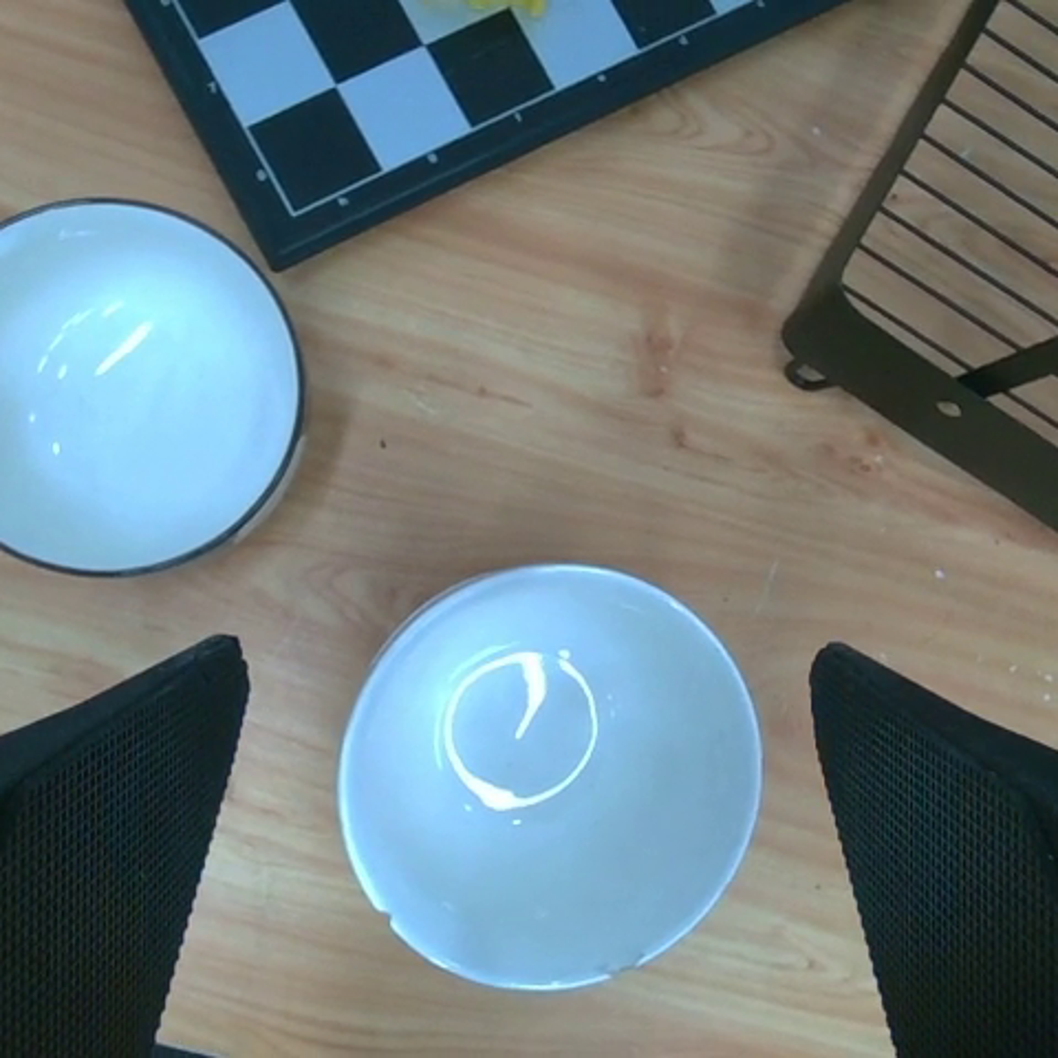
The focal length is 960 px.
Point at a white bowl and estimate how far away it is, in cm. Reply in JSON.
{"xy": [554, 754], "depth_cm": 30.9}
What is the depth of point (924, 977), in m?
0.10
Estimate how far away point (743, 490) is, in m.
0.36
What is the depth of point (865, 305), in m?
0.38
